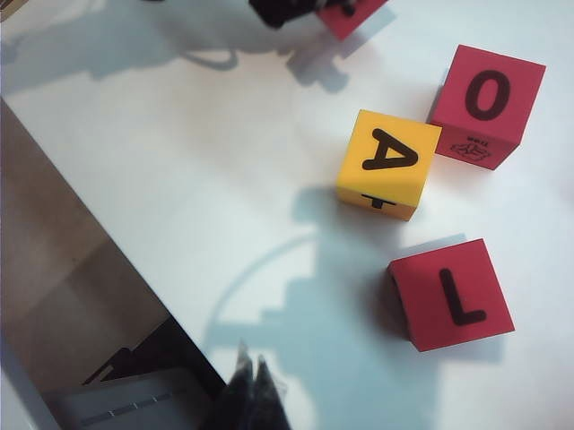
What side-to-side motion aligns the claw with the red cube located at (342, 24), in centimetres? right 3.7 cm
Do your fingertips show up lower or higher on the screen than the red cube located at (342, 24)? lower
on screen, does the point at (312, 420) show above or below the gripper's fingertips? below
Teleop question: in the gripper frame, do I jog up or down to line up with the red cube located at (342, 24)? up
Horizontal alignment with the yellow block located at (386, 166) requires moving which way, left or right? right
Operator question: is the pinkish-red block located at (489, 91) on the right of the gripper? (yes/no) yes
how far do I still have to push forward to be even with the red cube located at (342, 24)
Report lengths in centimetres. 23.2 cm
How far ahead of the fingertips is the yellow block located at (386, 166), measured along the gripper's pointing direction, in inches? 6.2 in
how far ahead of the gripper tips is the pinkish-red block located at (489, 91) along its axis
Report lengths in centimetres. 17.9 cm
